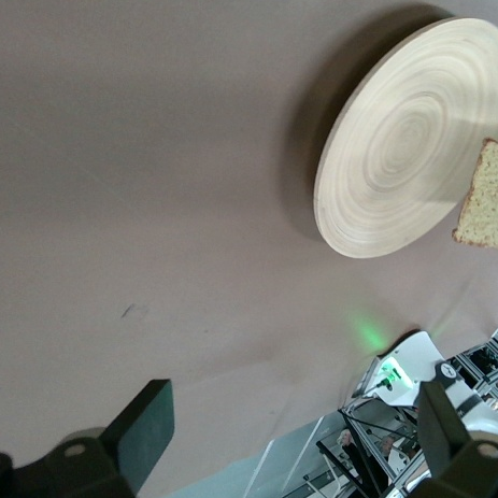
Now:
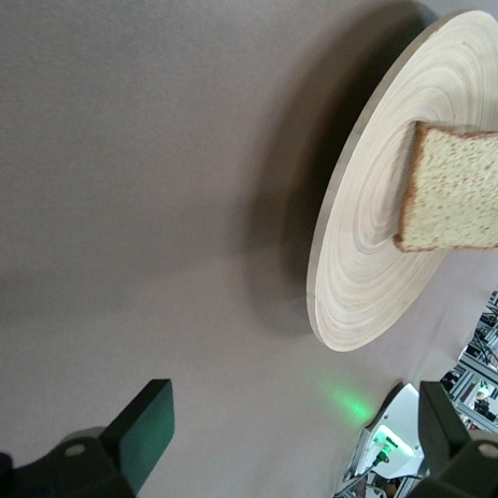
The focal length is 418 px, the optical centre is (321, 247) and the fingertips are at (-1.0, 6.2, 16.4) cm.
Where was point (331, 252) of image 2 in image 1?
[339, 174]
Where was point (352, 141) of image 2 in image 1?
[352, 99]
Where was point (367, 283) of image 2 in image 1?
[372, 213]
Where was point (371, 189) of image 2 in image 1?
[382, 140]
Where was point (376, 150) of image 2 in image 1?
[386, 110]
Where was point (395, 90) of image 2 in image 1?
[396, 70]
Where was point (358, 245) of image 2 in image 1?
[367, 180]
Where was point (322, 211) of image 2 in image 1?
[330, 138]
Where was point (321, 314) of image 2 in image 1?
[324, 217]
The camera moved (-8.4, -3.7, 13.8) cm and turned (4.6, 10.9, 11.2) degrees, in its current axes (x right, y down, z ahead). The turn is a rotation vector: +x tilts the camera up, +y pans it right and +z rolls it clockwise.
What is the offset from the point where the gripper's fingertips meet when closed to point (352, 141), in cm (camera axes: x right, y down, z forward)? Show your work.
Same point in image 1: (352, 99)
Lens distortion: small
Corrected for the turn = (352, 99) rotated by (-4.6, -10.9, -11.2) degrees = (247, 139)
Parallax in x = 247 - 352 = -105 px
Pixels from centre = 247 - 321 = -74 px
Depth = (focal length * move right - pixels from centre * move ahead) / parallax = (418 * (-8.4) - (-74) * 13.8) / (-105) = (-3511.2 - (-1021.2)) / (-105) = -2490 / (-105) = 23.7 cm
Right of the camera = (x - centre x) * depth / focal length = (352 - 321) * 23.7 / 418 = 1.8 cm
Down from the camera = (y - centre y) * depth / focal length = (141 - 247) * 23.7 / 418 = -6.0 cm
From the fingertips = (right, down, depth) - fingertips = (1.8, -6.0, 23.7) - (-1.0, 6.2, 16.4) = (2.8, -12.2, 7.3) cm
Between the fingers? no
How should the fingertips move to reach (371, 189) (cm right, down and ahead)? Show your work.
Same point in image 1: (382, 140)
Lens distortion: small
Corrected for the turn = (382, 140) rotated by (-4.6, -10.9, -11.2) degrees = (284, 174)
Parallax in x = 284 - 371 = -87 px
Pixels from centre = 284 - 321 = -37 px
Depth = (focal length * move right - pixels from centre * move ahead) / parallax = (418 * (-8.4) - (-37) * 13.8) / (-87) = (-3511.2 - (-510.6)) / (-87) = -3000.6 / (-87) = 34.5 cm
Right of the camera = (x - centre x) * depth / focal length = (371 - 321) * 34.5 / 418 = 4.1 cm
Down from the camera = (y - centre y) * depth / focal length = (189 - 247) * 34.5 / 418 = -4.8 cm
From the fingertips = (right, down, depth) - fingertips = (4.1, -4.8, 34.5) - (-1.0, 6.2, 16.4) = (5.1, -11.0, 18.1) cm
Between the fingers? no
